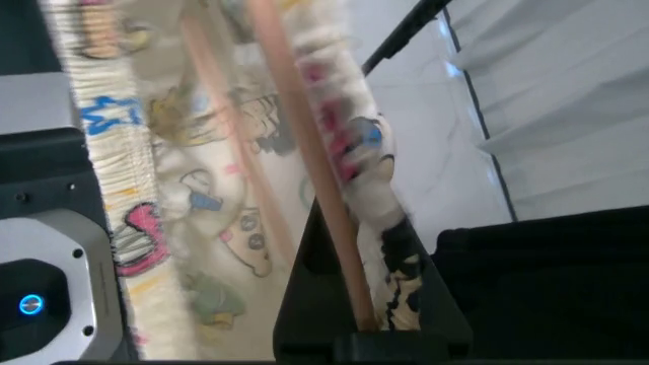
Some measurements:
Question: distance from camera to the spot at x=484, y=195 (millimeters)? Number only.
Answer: 1375

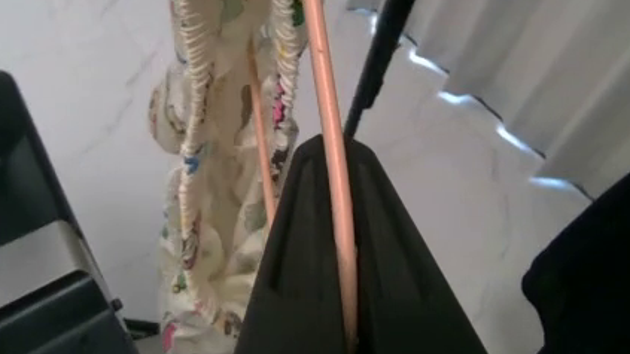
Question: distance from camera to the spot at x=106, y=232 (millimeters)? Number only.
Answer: 1145

